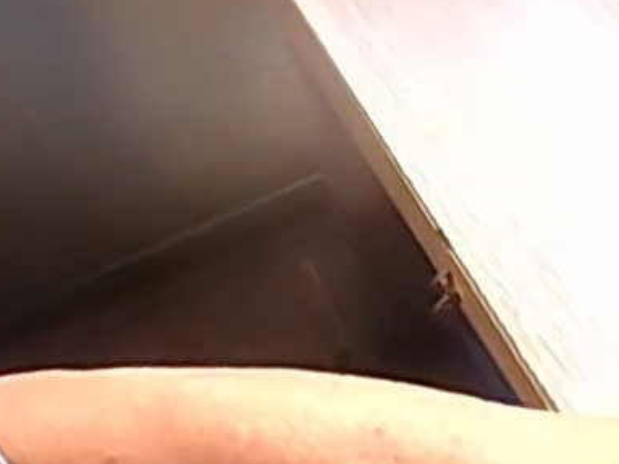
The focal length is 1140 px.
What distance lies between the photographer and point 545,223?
441mm

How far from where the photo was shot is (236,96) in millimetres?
1405

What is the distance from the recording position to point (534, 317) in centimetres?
42.2

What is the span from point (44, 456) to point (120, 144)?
112.1 cm

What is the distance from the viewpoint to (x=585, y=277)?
1.405 feet

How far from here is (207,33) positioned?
1330 millimetres

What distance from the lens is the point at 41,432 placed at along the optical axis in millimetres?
342

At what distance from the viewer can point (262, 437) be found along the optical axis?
0.334m

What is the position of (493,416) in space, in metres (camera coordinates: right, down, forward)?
(0.055, 0.056, 0.337)

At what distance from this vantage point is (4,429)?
34.4 cm

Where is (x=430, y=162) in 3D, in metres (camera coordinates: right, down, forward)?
(0.049, -0.028, 0.460)

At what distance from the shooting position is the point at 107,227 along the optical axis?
1504 mm

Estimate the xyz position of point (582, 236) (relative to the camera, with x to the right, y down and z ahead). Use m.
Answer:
(0.107, 0.002, 0.436)

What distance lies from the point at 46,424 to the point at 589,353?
0.626ft
